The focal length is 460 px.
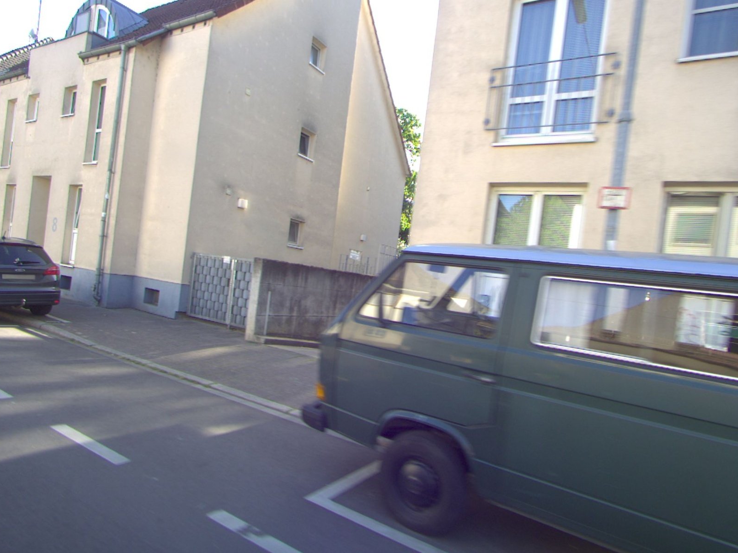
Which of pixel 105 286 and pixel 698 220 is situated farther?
pixel 105 286

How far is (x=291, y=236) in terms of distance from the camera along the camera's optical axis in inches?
569

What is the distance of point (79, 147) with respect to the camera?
12645 mm

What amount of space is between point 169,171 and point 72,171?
3.50 metres

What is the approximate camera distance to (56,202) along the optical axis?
43.1 ft

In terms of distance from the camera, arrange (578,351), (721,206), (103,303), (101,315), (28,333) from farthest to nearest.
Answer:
1. (103,303)
2. (101,315)
3. (28,333)
4. (721,206)
5. (578,351)

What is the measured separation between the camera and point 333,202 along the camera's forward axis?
15730 millimetres

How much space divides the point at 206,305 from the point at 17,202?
8.55 metres

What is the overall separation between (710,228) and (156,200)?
11525 mm

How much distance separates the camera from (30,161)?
14.1 metres

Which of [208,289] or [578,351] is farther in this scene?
[208,289]

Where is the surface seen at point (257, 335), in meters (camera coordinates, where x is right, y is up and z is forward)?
(-2.21, -1.13, 9.00)

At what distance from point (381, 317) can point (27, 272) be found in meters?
8.32

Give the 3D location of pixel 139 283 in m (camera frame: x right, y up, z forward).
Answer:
(-6.00, -0.18, 11.92)

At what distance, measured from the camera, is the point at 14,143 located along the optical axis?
48.6 ft

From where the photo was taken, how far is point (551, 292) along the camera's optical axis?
9.01 feet

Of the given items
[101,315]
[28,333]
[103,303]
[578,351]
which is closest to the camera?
[578,351]

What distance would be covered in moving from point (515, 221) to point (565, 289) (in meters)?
4.16

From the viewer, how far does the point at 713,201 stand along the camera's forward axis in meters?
5.45

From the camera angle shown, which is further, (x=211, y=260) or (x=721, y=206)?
(x=211, y=260)

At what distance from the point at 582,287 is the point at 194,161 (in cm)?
1035

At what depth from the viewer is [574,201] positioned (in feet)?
20.5

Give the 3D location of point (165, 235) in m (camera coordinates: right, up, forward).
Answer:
(-5.07, 0.98, 11.41)
